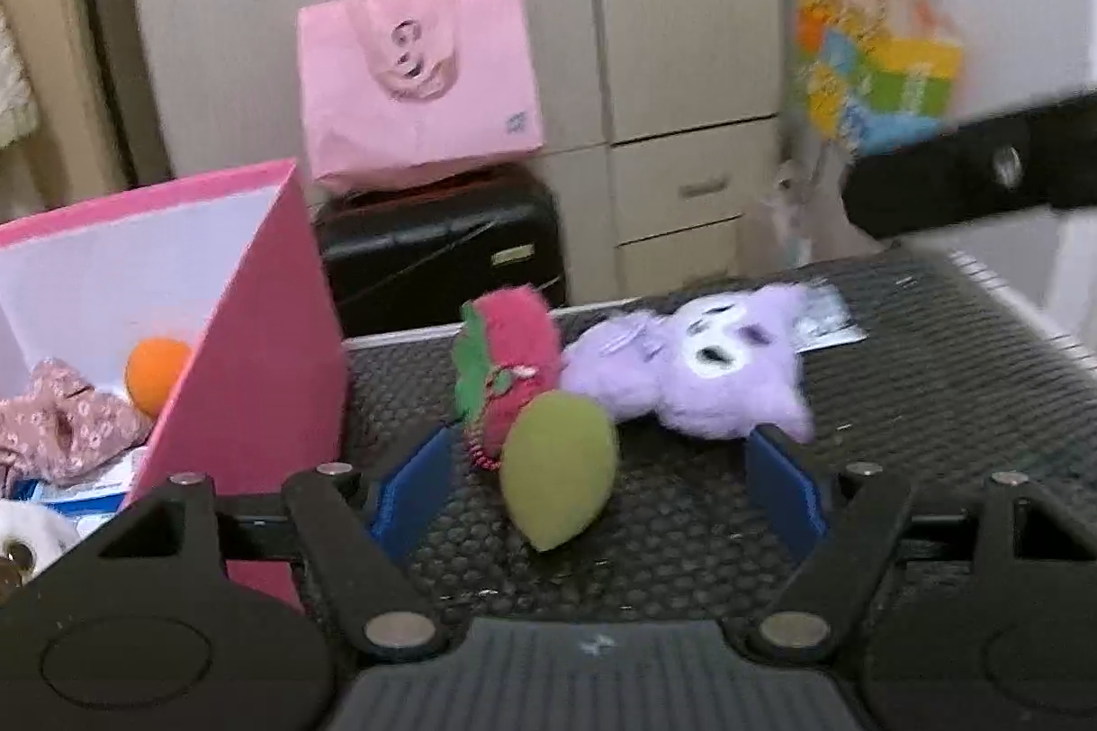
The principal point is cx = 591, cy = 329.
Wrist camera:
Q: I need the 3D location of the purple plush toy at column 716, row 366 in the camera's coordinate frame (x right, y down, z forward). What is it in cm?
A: [4.7, 3.4, 25.1]
